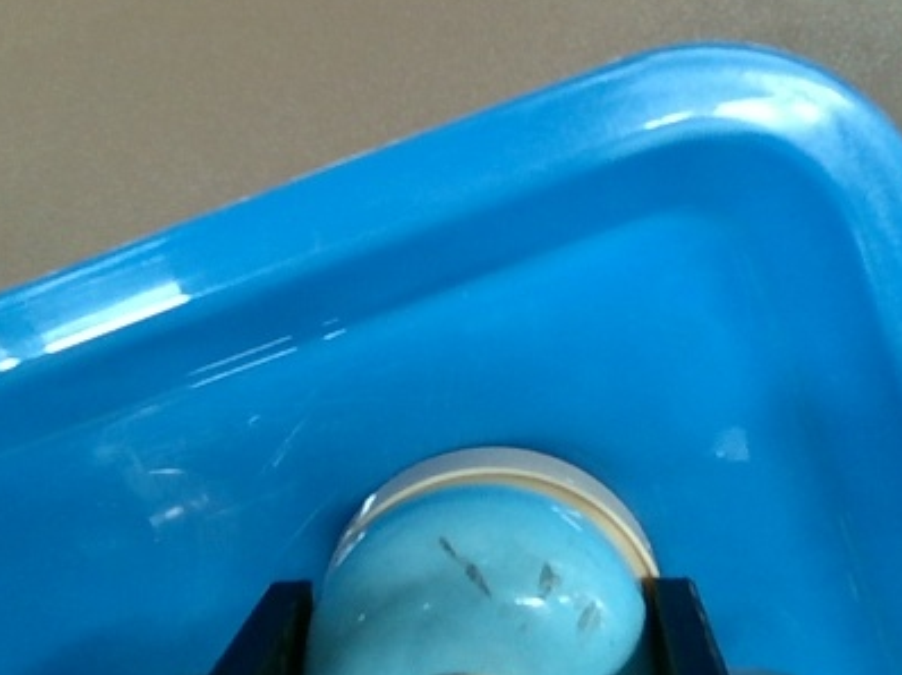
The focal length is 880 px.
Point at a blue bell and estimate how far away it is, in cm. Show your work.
Pixel: (479, 646)
Edges: (307, 642), (651, 642)
Span in pixels = 651 − 307 = 344 px
Physical span ≈ 5.4 cm
Distance = focal length × physical span / span in pixels = 880 × 5.4 / 344 = 13.8 cm
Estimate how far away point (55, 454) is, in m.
0.166
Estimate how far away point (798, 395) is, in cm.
16.1
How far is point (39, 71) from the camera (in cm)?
16.5
